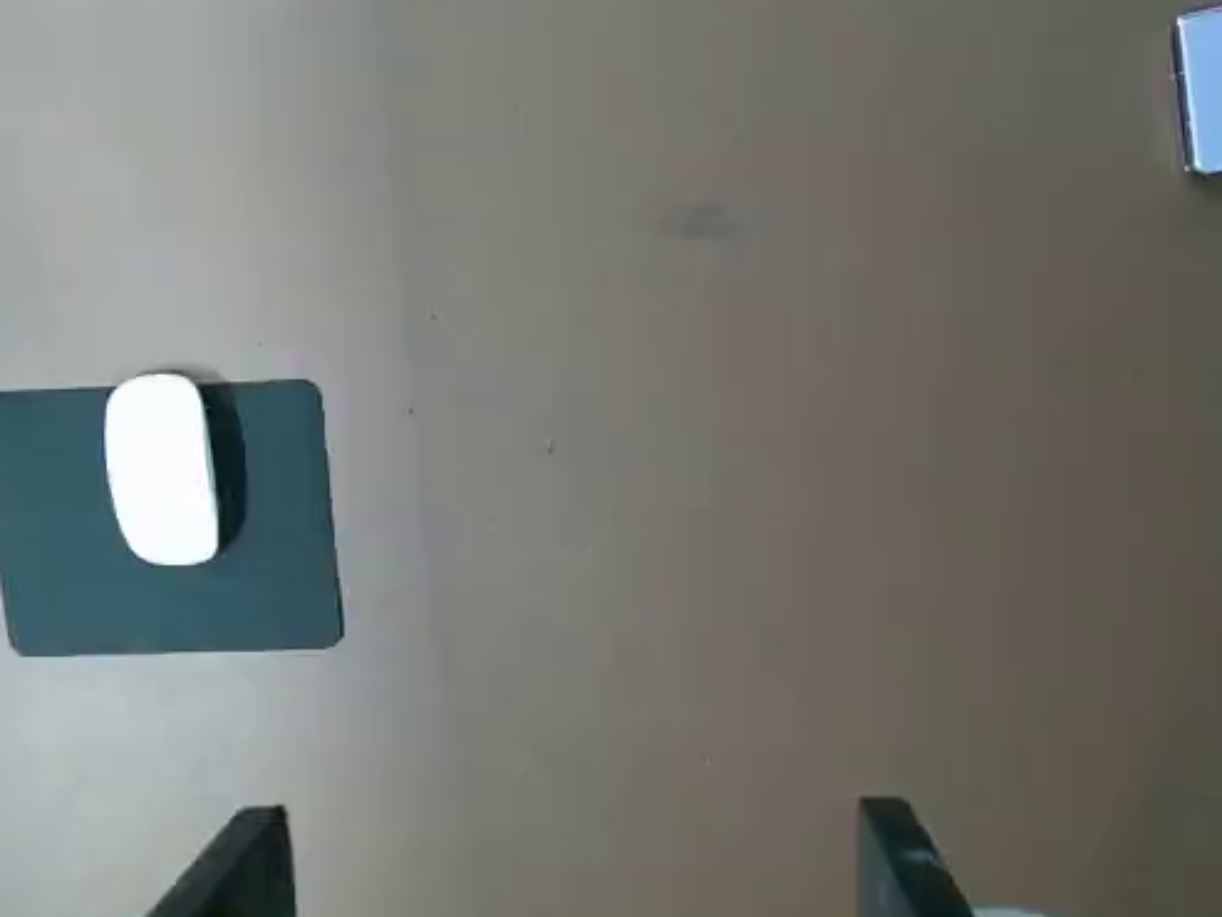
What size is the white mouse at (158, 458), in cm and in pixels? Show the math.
Physical span: about 11.2 cm
Edges: (149, 375), (170, 564)
Span in pixels = sqrt((170 - 149)^2 + (564 - 375)^2) = 190 px
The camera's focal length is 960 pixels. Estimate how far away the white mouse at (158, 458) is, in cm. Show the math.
Distance = focal length * physical span / span in pixels = 960 * 11.2 / 190 = 56.6 cm
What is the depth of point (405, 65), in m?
0.533
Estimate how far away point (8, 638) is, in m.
0.589
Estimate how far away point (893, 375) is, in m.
0.554
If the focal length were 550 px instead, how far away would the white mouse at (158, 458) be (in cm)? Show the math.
Distance = focal length * physical span / span in pixels = 550 * 11.2 / 190 = 32.4 cm
